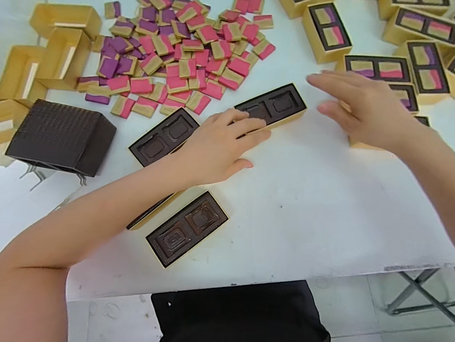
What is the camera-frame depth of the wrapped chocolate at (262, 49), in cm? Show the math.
Edges: (258, 57), (272, 44)
Actual span parallel to the image plane ≈ 3.9 cm
Apparent span = √((272 − 258)² + (57 − 44)²) = 19 px
Focal length ≈ 190 px
Distance from the camera = focal length × actual span ÷ apparent span = 190 × 3.9 ÷ 19 = 39.0 cm
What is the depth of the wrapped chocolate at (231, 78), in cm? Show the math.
Edges: (221, 74), (240, 85)
Actual span parallel to the image plane ≈ 4.1 cm
Apparent span = √((240 − 221)² + (85 − 74)²) = 22 px
Distance from the camera = focal length × actual span ÷ apparent span = 190 × 4.1 ÷ 22 = 35.4 cm
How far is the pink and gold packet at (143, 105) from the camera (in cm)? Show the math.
Edges: (135, 102), (155, 110)
Actual span parallel to the image plane ≈ 4.1 cm
Apparent span = √((155 − 135)² + (110 − 102)²) = 22 px
Distance from the camera = focal length × actual span ÷ apparent span = 190 × 4.1 ÷ 22 = 35.4 cm
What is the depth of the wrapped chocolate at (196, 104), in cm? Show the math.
Edges: (203, 93), (192, 111)
Actual span parallel to the image plane ≈ 3.9 cm
Apparent span = √((203 − 192)² + (111 − 93)²) = 21 px
Distance from the camera = focal length × actual span ÷ apparent span = 190 × 3.9 ÷ 21 = 35.3 cm
